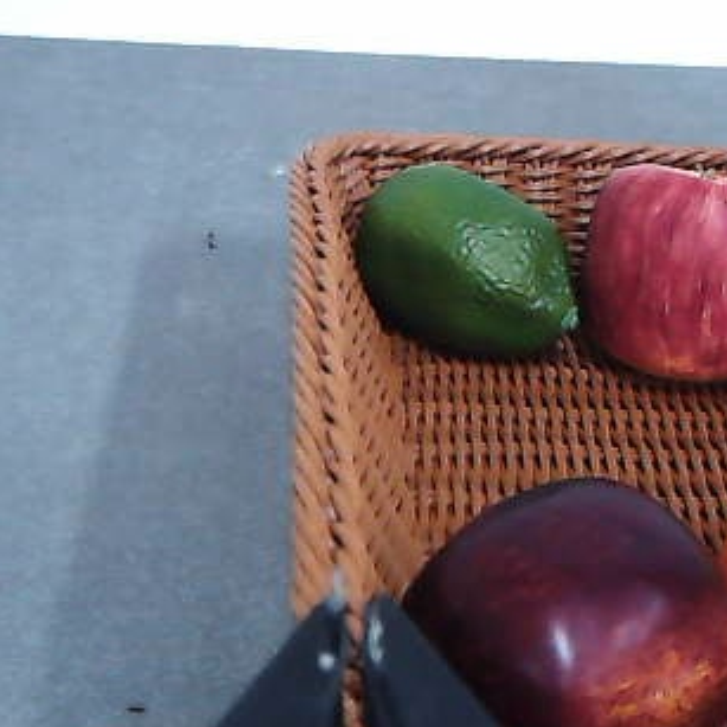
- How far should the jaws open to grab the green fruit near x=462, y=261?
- around 5.6cm
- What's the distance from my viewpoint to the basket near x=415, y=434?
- around 33.5cm
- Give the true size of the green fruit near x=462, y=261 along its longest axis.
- around 7.9cm
